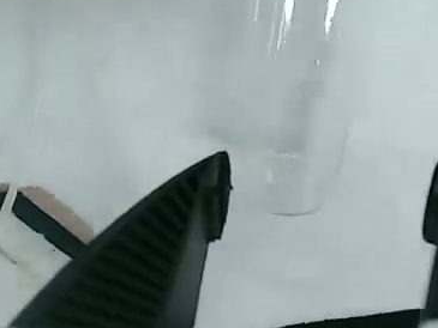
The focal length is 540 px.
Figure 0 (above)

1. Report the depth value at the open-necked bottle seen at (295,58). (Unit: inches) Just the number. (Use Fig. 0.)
7.6
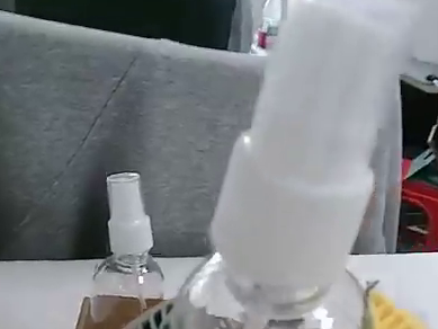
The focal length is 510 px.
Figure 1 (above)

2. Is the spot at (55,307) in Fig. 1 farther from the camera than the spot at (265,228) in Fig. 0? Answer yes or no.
Yes
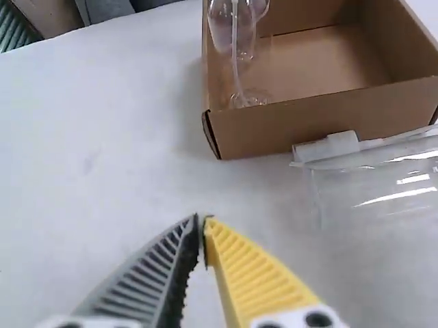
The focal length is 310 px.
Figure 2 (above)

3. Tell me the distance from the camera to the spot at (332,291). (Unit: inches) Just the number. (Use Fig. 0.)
9.4
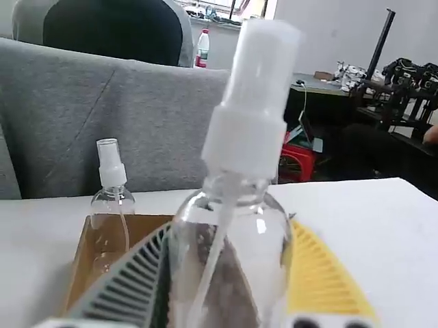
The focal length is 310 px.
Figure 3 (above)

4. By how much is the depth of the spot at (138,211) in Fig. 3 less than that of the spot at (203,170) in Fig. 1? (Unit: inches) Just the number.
3.2
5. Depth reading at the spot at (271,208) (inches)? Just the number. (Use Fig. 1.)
3.3
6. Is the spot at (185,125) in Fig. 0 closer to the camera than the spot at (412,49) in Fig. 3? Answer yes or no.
Yes
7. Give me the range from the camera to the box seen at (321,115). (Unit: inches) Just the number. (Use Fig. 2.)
9.6
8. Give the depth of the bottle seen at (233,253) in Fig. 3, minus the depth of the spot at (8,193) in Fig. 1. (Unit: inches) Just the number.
-18.6
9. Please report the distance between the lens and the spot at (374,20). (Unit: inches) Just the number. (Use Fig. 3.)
110.7
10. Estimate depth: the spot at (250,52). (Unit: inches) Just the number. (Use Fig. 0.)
7.6
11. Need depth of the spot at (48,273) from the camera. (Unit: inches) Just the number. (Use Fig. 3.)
13.5
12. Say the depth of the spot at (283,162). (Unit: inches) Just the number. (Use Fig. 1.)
3.2
